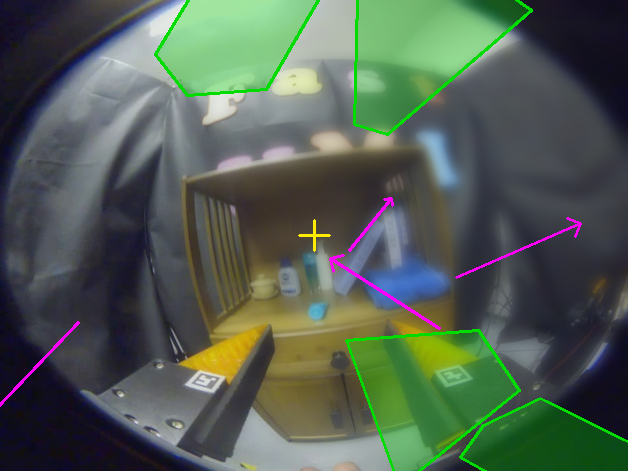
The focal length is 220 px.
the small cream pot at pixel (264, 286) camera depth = 66 centimeters.
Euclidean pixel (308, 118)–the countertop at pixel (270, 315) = 87 centimeters.
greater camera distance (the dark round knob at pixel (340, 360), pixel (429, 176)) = Pixel (429, 176).
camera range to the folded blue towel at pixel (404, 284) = 42 centimeters.
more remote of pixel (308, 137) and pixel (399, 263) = Pixel (308, 137).
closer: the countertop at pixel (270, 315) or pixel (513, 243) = The countertop at pixel (270, 315).
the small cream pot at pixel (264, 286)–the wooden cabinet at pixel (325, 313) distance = 26 centimeters.
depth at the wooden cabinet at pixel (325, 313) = 47 centimeters.
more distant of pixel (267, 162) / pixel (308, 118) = Pixel (308, 118).
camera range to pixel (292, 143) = 81 centimeters.
